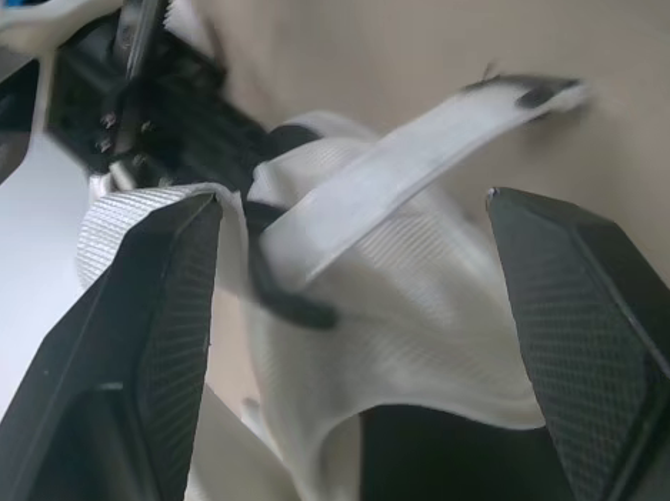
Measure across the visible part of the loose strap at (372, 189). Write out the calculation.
Physical size ≈ 6.8 cm
Edges: (269, 258), (545, 76)
Size in the image = √((545 - 269)² + (258 - 76)²) = 331 px
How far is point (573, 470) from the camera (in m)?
0.073
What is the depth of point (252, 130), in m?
0.193
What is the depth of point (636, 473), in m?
0.061
